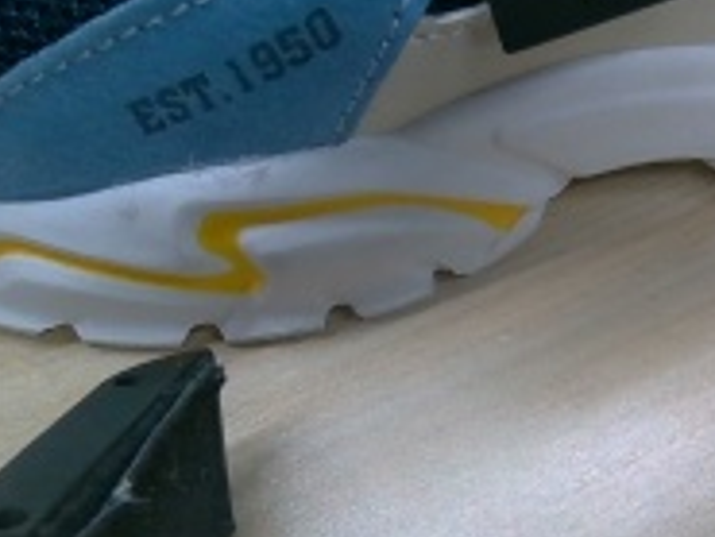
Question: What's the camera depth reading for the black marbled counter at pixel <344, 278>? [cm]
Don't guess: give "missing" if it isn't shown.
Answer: missing

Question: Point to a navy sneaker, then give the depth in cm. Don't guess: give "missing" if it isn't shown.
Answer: <465, 79>, 9.2 cm

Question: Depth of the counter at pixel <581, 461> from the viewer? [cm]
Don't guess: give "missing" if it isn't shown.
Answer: In this image, the depth of the counter at pixel <581, 461> is roughly 10.2 cm.

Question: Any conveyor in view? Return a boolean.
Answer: false

